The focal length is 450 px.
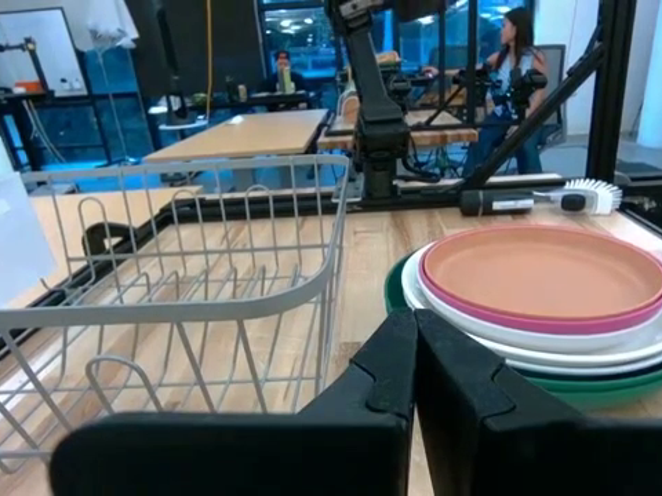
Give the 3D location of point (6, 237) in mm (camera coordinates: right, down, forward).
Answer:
(-293, -9, 432)

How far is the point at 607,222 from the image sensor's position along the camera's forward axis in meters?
0.587

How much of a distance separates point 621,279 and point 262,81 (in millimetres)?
3669

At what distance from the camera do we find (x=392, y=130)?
0.676 m

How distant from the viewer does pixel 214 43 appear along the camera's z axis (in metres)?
3.568

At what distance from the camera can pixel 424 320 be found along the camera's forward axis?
0.312 feet

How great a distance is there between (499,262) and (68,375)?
1.236ft

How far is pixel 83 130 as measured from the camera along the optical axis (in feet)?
12.422

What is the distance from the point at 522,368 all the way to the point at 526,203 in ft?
1.448

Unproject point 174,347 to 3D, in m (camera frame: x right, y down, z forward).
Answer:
(-0.132, 0.085, 0.393)

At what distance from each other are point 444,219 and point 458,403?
60.6 cm

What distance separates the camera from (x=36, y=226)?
0.474m

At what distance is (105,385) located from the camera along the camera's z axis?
0.360m

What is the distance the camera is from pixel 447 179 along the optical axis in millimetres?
788

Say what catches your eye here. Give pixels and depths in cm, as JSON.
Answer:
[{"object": "salmon-orange plate", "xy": [546, 276], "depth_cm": 37.2}]

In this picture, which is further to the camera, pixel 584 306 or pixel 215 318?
pixel 584 306

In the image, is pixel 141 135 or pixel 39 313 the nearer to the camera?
pixel 39 313

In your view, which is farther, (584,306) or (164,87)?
(164,87)
